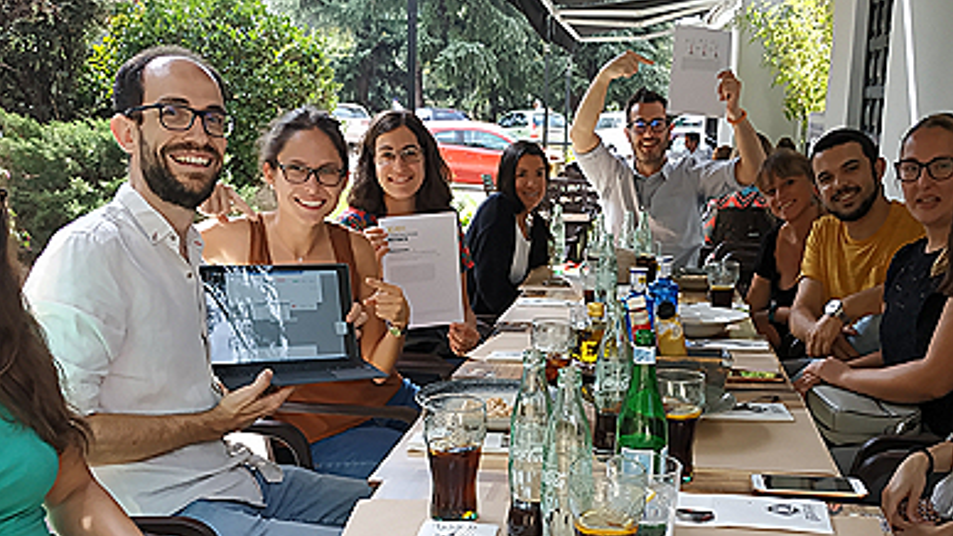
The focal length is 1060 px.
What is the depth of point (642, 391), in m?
2.145
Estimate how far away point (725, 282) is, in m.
4.785
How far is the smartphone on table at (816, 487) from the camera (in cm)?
200.2
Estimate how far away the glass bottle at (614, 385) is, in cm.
216.4
